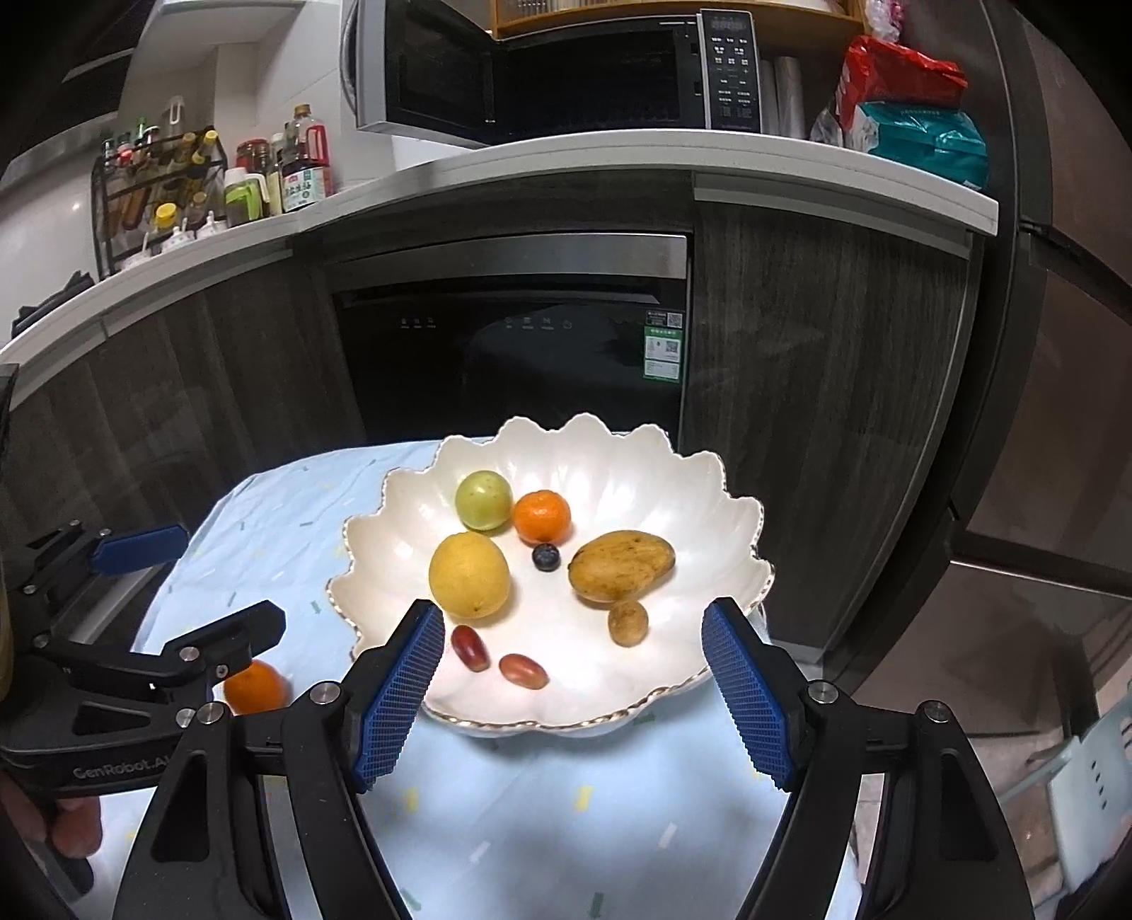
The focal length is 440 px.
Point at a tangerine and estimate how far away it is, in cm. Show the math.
Location: (540, 515)
Opposite edges: (512, 518), (570, 515)
Apparent size = √((570 - 512)² + (518 - 515)²) = 58 px
True size ≈ 4.5 cm
Distance = focal length · true size / apparent size = 440 · 4.5 / 58 = 34.1 cm
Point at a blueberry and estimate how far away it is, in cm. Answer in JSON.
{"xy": [544, 554], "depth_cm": 32.0}
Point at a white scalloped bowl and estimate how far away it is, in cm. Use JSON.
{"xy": [615, 480], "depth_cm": 37.3}
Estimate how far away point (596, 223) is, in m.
0.423
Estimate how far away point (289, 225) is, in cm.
50.9
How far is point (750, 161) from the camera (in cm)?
30.0
